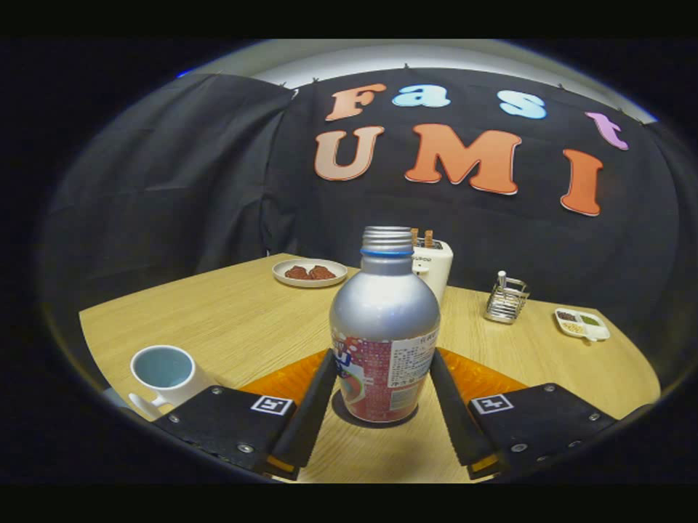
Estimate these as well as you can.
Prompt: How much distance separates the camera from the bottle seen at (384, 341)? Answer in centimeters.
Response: approximately 10.5 centimeters

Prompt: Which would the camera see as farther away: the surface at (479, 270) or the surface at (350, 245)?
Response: the surface at (350, 245)

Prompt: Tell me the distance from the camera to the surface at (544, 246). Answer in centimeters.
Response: approximately 51.1 centimeters

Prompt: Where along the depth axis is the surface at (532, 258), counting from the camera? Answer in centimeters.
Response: approximately 54.1 centimeters

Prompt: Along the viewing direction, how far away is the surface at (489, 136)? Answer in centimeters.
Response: approximately 54.7 centimeters

